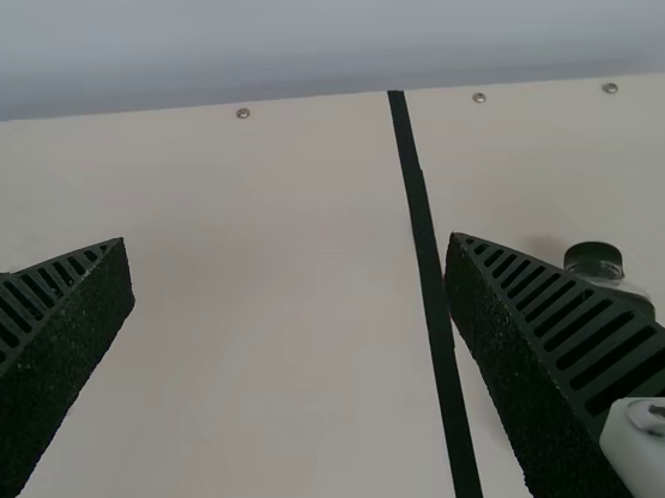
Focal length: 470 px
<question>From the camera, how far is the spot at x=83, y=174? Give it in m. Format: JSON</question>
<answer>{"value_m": 0.48}</answer>
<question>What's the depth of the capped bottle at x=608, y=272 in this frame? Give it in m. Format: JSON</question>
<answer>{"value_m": 0.34}</answer>
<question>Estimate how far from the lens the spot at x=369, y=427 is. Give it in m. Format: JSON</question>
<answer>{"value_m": 0.35}</answer>
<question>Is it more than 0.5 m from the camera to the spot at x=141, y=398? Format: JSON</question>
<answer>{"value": false}</answer>
